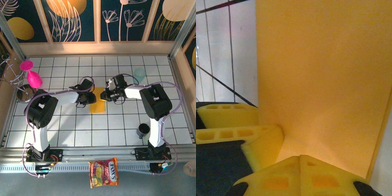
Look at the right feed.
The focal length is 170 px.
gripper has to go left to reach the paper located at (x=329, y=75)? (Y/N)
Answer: N
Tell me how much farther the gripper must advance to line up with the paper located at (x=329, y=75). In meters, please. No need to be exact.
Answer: roughly 0.02 meters
